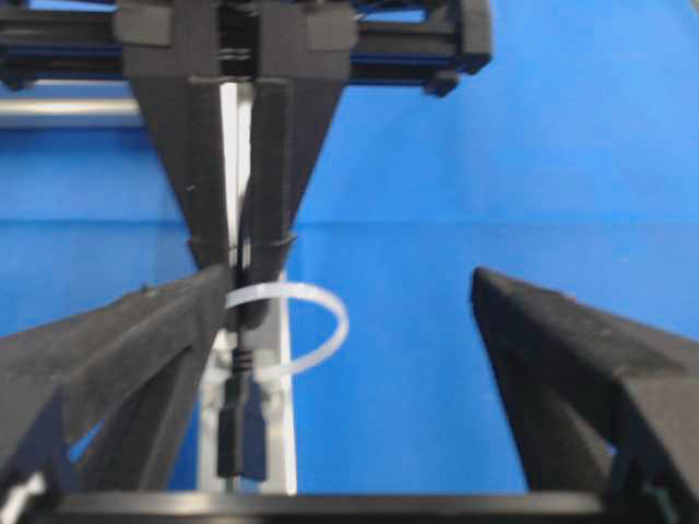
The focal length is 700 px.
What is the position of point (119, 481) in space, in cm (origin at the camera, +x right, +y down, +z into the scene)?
(-3.4, 3.6, 11.0)

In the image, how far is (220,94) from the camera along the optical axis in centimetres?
16.8

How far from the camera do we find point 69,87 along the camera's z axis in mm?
312

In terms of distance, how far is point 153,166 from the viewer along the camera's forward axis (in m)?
0.316

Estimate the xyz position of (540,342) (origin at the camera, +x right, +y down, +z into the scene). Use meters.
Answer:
(0.032, 0.013, 0.109)

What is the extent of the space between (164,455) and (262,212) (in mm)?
74

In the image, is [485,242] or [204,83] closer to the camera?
[204,83]

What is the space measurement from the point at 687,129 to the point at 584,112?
56 mm

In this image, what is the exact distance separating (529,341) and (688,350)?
1.11 inches

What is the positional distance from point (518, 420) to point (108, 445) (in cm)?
7.1

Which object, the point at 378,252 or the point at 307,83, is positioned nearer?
the point at 307,83

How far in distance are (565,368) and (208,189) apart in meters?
0.105

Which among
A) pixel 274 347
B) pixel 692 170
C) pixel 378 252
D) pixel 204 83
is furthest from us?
pixel 692 170

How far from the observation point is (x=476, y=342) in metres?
0.273

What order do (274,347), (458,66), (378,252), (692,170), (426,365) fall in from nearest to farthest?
1. (458,66)
2. (274,347)
3. (426,365)
4. (378,252)
5. (692,170)

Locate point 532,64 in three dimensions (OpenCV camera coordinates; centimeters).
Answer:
(11.1, -10.9, 39.3)

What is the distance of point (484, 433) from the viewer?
9.79 inches

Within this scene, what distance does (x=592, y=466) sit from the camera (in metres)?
0.107

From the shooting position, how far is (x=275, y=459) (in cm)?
21.7

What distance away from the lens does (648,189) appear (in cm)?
33.8

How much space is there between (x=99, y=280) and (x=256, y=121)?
0.132 m

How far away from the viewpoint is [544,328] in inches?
4.22

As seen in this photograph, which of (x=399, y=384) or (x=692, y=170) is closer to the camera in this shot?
(x=399, y=384)
